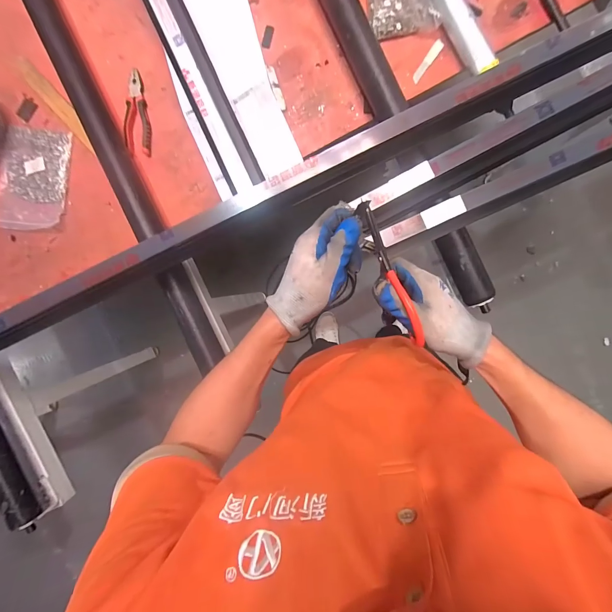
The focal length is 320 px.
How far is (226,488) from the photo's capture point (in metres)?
0.26

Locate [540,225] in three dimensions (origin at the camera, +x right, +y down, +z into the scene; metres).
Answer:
(1.010, -0.345, 1.360)

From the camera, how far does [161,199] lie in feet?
2.45

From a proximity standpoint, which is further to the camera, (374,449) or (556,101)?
(556,101)

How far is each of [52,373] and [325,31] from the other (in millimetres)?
1984

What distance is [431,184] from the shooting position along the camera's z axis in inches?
25.71

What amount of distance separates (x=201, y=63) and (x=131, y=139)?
238 mm

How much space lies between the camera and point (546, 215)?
52.78 inches

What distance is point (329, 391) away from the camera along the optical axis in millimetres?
371

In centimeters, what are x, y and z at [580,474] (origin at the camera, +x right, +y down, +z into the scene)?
(27.5, 16.9, 31.7)

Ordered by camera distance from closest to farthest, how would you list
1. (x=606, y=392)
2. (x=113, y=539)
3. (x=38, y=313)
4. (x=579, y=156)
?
(x=113, y=539) < (x=579, y=156) < (x=38, y=313) < (x=606, y=392)

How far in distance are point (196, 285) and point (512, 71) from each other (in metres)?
0.73

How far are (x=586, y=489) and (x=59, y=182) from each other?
1.07 m

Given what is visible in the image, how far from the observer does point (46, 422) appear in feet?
5.12

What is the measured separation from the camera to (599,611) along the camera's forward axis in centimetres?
15.9

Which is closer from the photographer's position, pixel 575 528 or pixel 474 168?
pixel 575 528

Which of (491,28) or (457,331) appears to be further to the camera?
(491,28)

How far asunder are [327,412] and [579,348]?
1.61 m

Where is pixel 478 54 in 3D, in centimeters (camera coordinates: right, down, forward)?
(35.0, -51.1, 64.4)

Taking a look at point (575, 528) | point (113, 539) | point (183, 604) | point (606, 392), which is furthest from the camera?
point (606, 392)

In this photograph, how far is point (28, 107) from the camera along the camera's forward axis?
0.72m

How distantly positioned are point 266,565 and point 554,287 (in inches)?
66.42

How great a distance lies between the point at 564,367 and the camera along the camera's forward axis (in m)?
1.41
